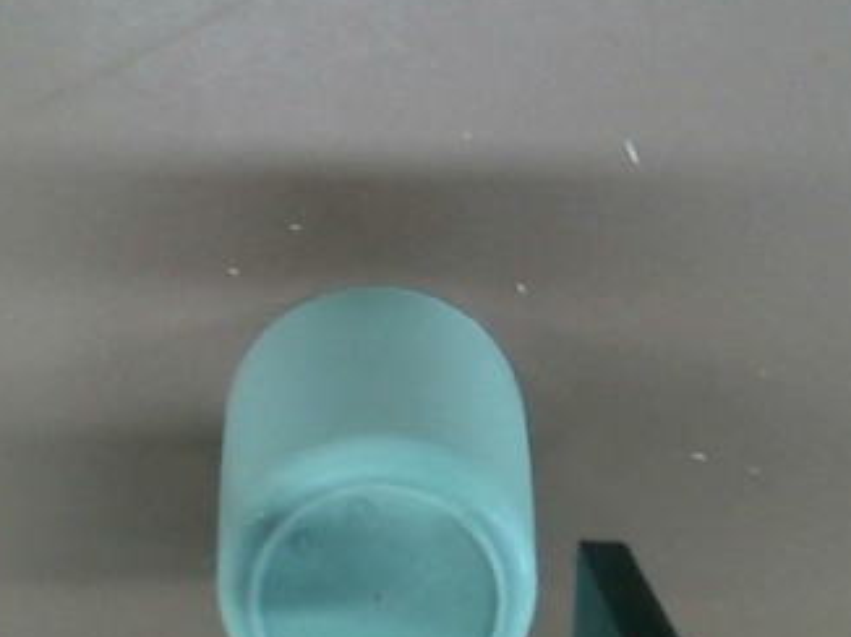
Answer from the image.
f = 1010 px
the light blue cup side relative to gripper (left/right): Right
